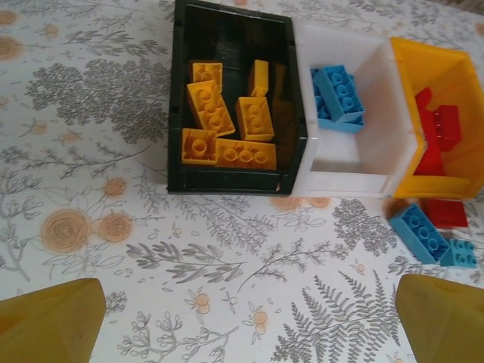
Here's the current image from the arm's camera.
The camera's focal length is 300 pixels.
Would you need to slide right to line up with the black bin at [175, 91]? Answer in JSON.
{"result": false}
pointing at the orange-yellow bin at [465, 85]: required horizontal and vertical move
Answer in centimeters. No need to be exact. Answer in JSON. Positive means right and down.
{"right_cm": 27, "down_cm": -2}
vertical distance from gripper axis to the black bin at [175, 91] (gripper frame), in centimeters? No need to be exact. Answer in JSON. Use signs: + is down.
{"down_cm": -3}
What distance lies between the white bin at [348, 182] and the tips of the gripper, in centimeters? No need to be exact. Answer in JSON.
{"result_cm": 24}
